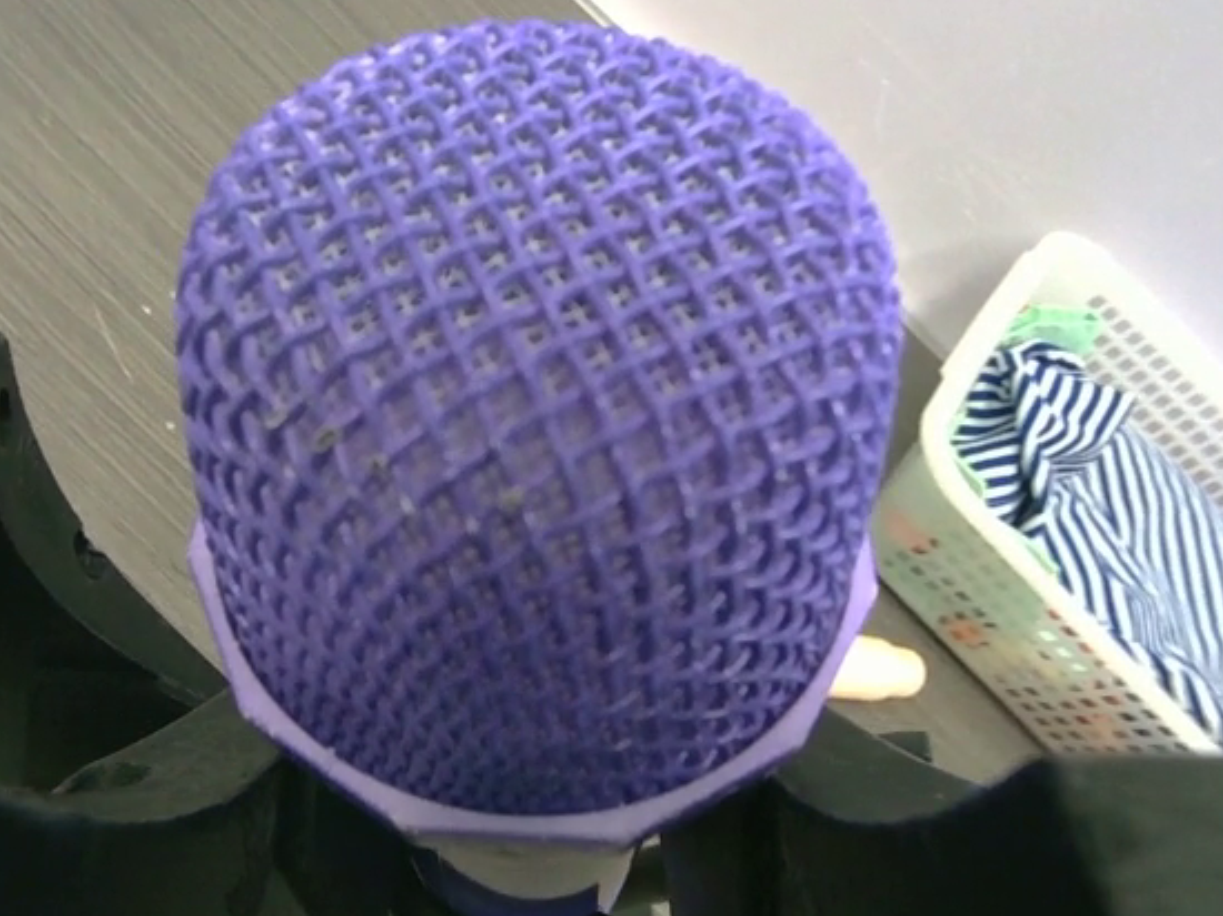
**Question:** how wide the purple microphone at (x=541, y=434) is?
**Answer:** 4.9 centimeters

**Question:** What is the depth value of the purple microphone at (x=541, y=434)?
**Answer:** 6.2 centimeters

